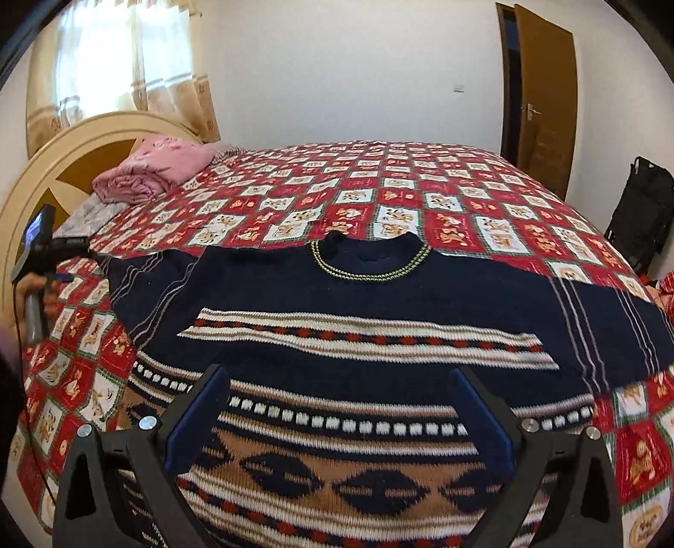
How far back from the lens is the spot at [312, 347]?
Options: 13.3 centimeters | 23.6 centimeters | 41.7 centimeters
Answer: 23.6 centimeters
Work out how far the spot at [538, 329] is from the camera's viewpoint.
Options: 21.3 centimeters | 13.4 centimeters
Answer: 21.3 centimeters
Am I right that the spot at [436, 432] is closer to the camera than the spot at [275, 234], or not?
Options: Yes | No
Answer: Yes
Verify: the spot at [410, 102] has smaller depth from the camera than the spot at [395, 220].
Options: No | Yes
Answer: No
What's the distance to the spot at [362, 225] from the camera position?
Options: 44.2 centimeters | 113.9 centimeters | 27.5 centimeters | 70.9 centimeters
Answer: 44.2 centimeters
